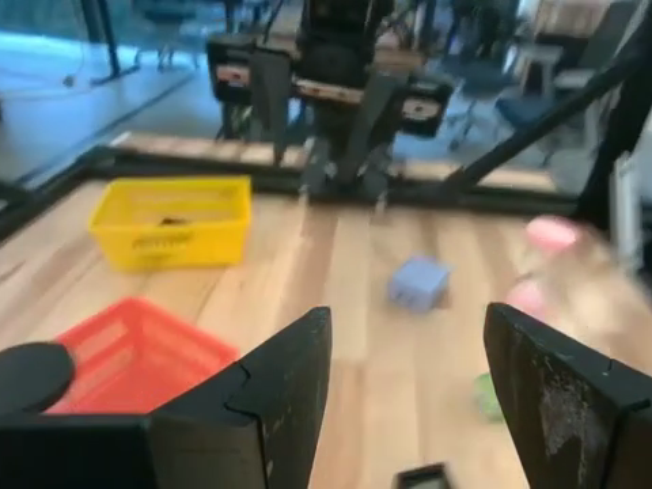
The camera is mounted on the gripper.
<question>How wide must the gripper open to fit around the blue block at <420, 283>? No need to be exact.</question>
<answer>Looks like 6 centimetres.</answer>
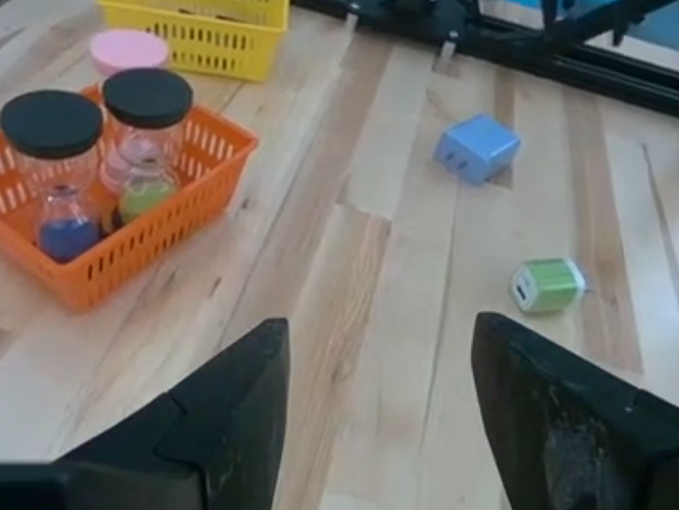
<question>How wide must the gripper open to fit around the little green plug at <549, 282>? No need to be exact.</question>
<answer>Looks like 5 centimetres.</answer>
